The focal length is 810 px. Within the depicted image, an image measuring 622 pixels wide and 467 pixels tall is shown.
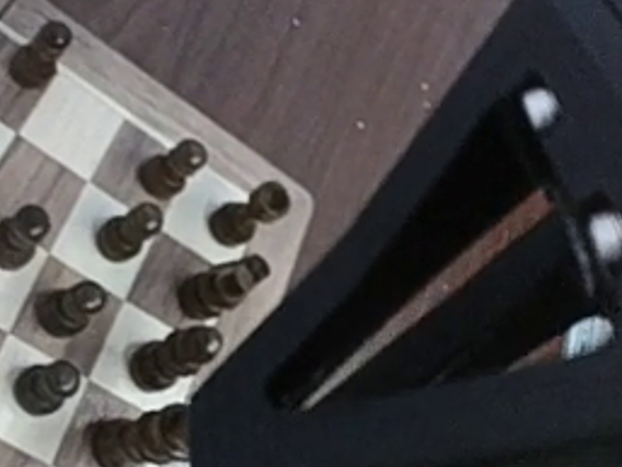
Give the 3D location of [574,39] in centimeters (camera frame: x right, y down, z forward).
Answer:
(3.0, -2.2, 8.9)

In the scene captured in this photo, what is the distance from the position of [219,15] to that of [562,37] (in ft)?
0.973

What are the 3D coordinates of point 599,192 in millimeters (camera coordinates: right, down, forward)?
(29, -4, 80)

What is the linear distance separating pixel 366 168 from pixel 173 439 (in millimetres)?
212

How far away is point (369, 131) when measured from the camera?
1.320 feet

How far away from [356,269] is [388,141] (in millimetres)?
309

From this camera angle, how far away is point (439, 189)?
0.336 ft

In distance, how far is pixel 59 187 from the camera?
10.38 inches

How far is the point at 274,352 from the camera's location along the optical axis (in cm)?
10.8

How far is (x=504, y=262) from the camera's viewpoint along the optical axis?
0.129 metres

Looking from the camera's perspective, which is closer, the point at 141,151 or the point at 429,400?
the point at 429,400

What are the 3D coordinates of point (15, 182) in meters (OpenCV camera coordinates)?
(-0.096, -0.017, 0.254)

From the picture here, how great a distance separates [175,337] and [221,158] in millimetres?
92

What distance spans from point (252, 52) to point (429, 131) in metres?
0.280

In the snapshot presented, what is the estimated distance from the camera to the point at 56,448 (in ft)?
0.771

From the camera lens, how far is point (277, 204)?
0.926ft

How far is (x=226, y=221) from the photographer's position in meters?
0.293

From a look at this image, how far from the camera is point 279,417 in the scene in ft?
0.334

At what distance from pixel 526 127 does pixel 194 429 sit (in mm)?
60
